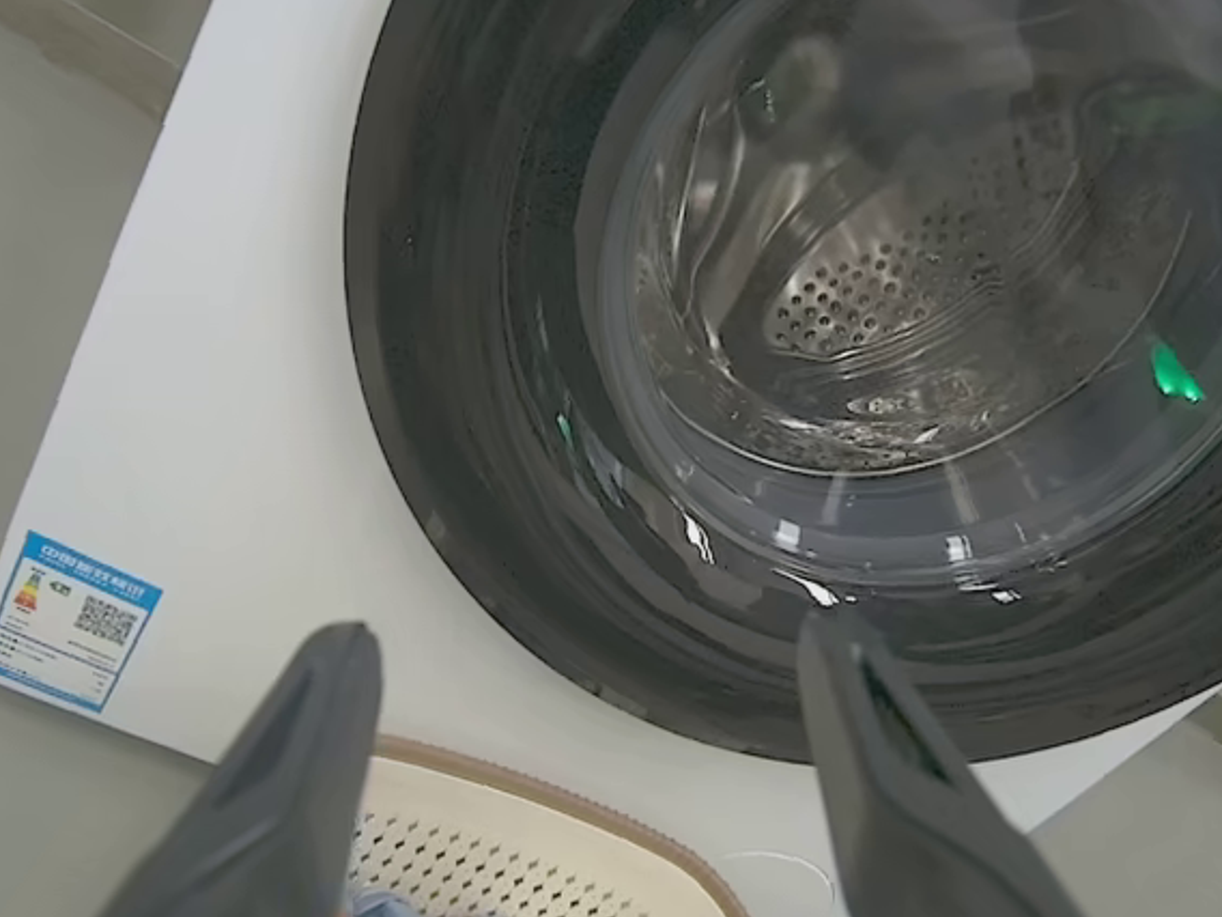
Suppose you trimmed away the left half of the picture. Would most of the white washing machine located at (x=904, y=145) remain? Yes
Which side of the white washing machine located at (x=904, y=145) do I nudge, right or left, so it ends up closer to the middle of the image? Right
